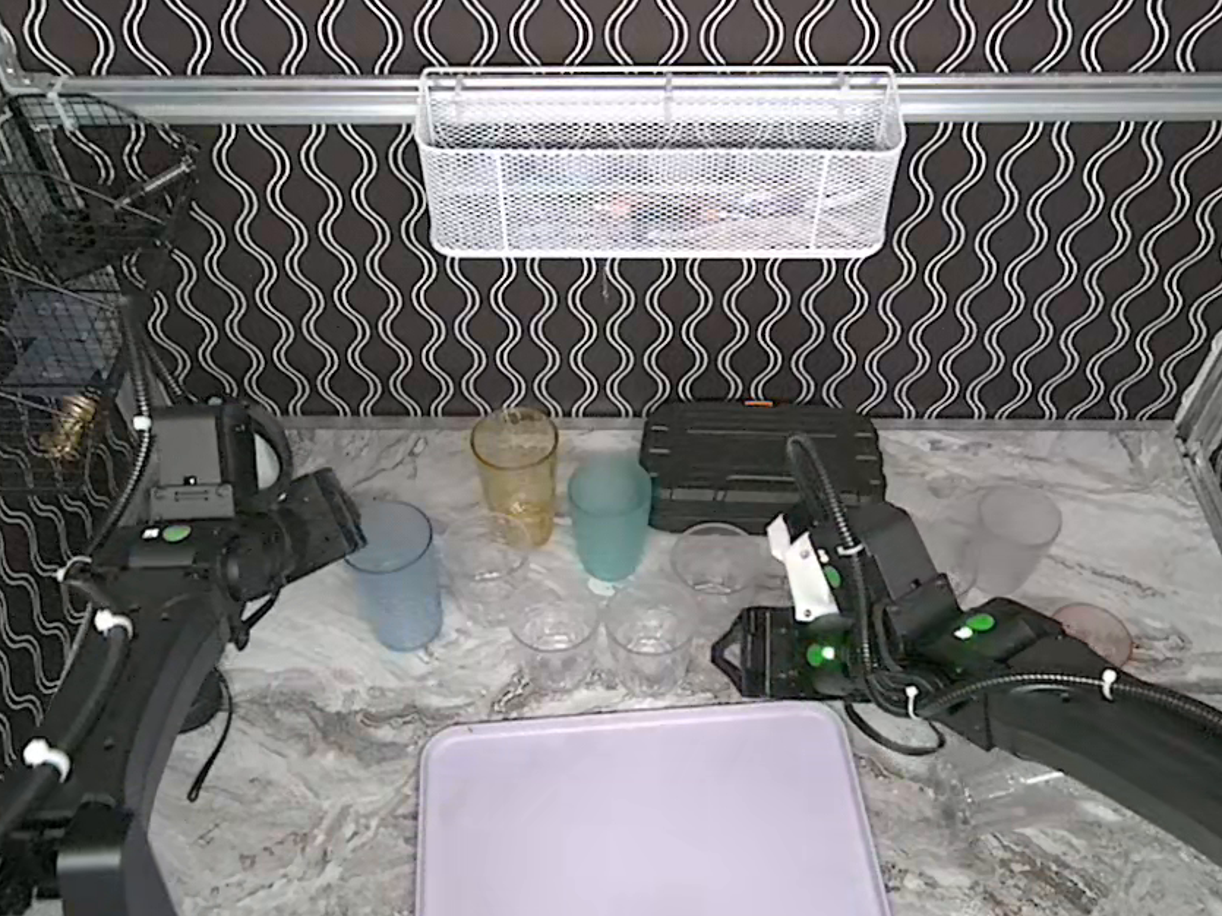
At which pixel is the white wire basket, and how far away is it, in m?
(624, 164), 0.615 m
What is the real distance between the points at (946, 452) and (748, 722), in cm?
40.4
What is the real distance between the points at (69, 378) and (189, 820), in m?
0.38
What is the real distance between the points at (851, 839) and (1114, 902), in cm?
21.7
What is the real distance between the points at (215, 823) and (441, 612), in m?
0.27
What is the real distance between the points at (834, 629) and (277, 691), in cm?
54.3
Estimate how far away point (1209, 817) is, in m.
0.51
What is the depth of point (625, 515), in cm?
107.5
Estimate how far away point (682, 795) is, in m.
0.97
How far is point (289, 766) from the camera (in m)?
0.97
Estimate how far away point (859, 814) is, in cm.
92.9
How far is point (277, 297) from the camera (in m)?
1.15
